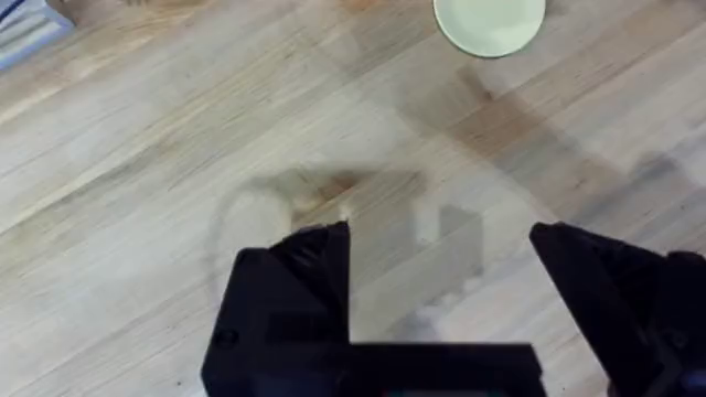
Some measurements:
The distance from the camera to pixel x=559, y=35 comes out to 418 mm.
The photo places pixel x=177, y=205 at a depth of 395 mm.
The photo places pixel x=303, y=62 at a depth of 405 mm.
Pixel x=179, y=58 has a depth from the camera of 400 mm.
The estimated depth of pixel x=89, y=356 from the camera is 386 mm.
